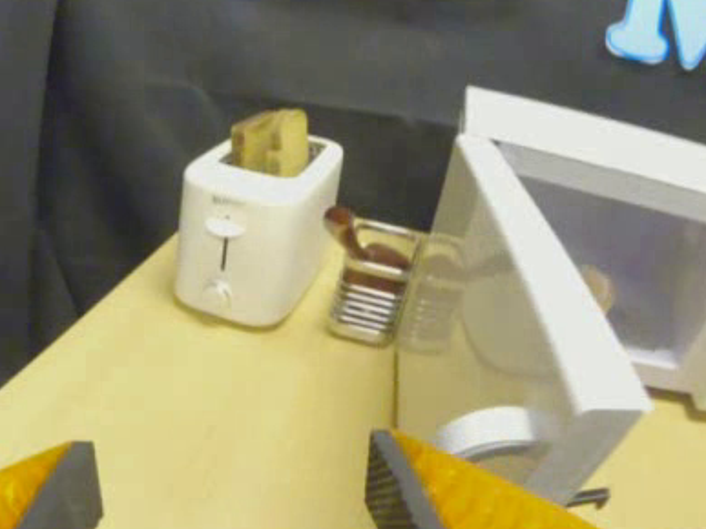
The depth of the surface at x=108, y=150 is 888 millimeters.
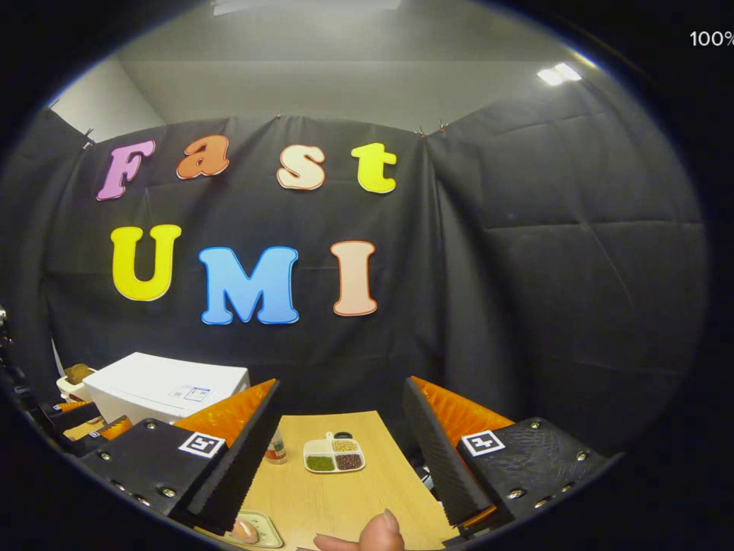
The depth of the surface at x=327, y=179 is 844 millimeters.
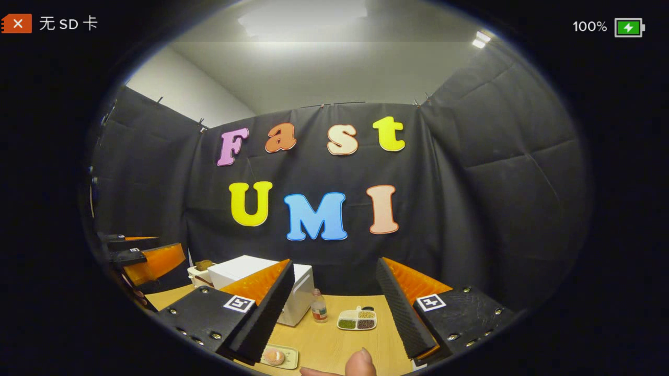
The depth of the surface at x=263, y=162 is 976 millimeters.
